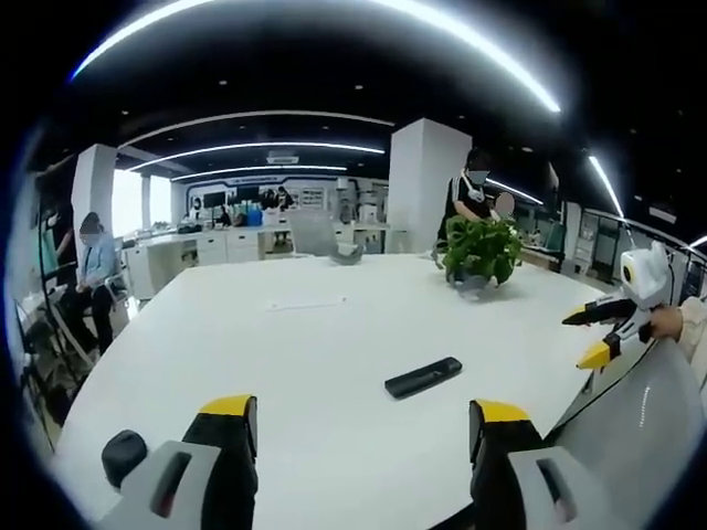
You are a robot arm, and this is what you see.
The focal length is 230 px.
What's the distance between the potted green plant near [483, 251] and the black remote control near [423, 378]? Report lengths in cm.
approx. 58.2 cm
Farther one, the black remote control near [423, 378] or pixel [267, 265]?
pixel [267, 265]
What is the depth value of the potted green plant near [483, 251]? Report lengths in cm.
approx. 75.0 cm
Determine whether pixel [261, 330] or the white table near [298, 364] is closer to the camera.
the white table near [298, 364]
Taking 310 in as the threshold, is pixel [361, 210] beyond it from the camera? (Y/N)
N
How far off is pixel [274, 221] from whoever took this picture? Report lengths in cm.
approx. 306.5 cm
